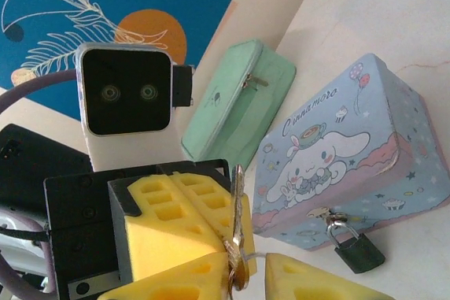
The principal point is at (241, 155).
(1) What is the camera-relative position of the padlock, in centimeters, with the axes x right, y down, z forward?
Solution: (9.9, 8.2, 26.2)
